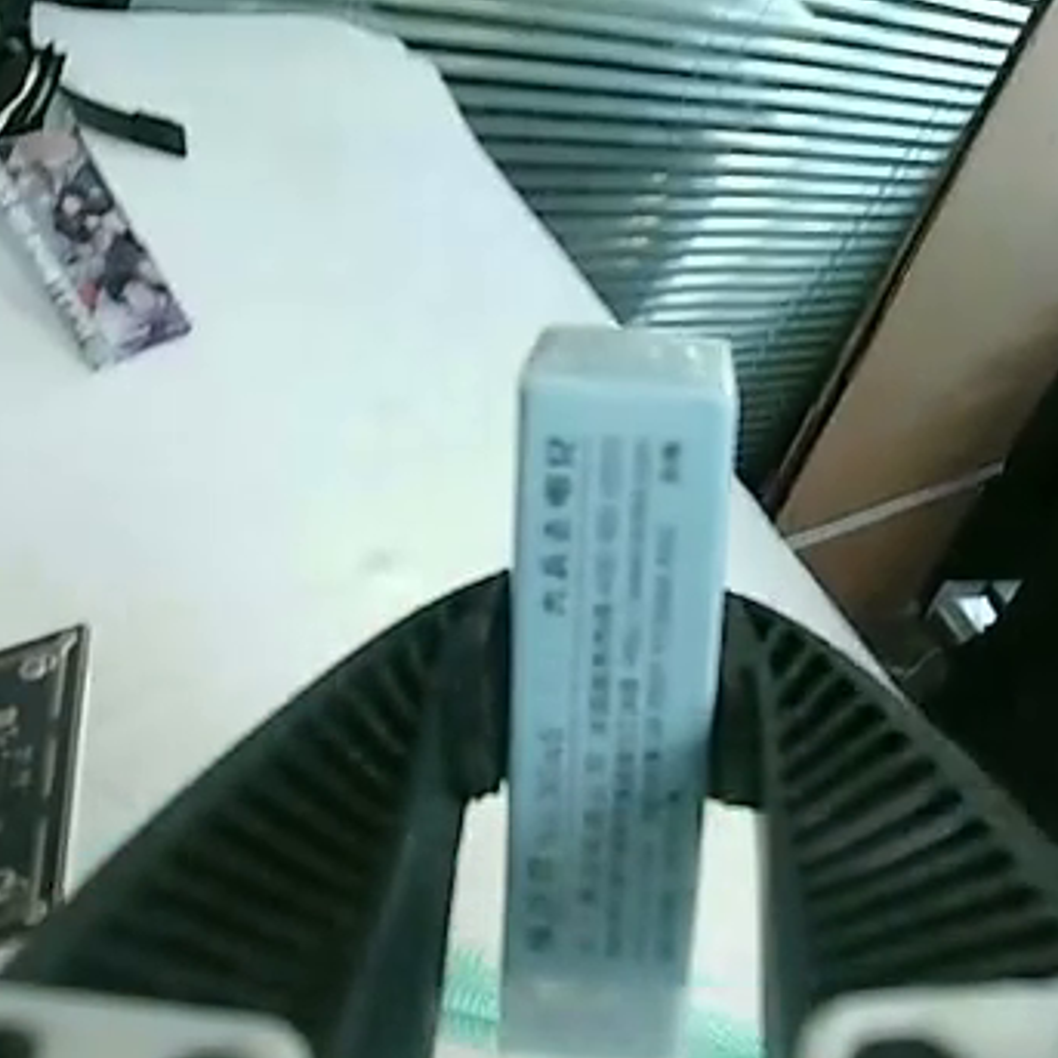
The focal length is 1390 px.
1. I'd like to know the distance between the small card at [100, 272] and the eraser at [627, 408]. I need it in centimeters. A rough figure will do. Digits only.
52
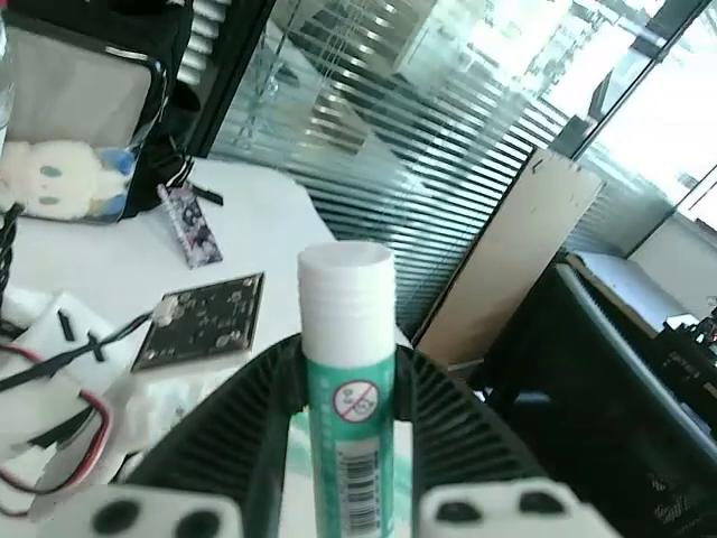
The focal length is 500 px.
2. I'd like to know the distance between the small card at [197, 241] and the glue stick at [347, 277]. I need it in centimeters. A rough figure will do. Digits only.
52
